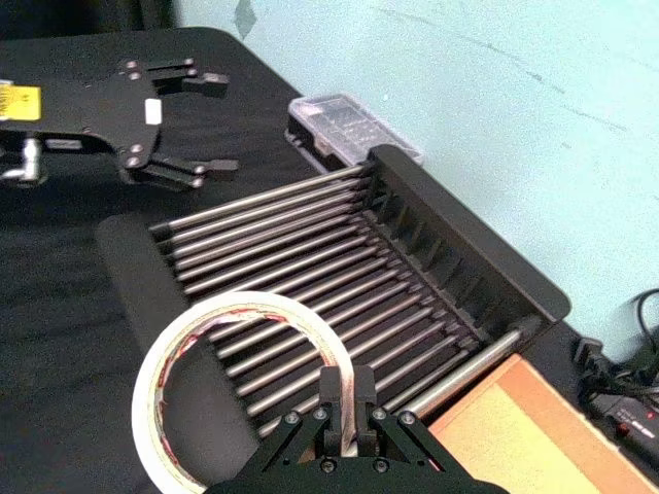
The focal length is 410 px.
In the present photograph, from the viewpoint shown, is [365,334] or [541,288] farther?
[365,334]

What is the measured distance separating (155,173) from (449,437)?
283 mm

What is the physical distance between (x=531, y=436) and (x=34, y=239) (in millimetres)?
445

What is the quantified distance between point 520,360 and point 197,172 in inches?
10.99

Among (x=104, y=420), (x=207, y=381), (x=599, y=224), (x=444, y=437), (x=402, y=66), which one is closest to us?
(x=207, y=381)

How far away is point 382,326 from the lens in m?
0.352

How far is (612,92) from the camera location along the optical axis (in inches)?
11.65

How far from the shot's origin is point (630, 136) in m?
0.296

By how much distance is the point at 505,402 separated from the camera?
1.071 feet

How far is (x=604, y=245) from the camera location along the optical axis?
0.337m

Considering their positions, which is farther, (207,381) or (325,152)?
(325,152)

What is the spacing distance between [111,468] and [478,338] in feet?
0.926

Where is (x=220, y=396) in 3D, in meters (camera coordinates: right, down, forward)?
(-0.057, 0.074, 0.207)

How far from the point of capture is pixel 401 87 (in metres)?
0.452

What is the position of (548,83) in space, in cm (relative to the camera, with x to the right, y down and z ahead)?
(17.7, -13.9, 32.8)

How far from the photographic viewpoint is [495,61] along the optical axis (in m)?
0.356

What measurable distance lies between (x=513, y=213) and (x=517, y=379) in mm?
161

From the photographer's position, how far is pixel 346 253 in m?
0.401

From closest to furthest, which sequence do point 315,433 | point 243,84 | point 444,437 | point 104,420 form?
point 315,433 < point 104,420 < point 444,437 < point 243,84

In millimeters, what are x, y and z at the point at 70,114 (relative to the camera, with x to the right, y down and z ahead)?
(-174, -92, 267)

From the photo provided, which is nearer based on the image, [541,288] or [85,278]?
[541,288]

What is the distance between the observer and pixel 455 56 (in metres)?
0.385

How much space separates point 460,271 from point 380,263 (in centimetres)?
7.9
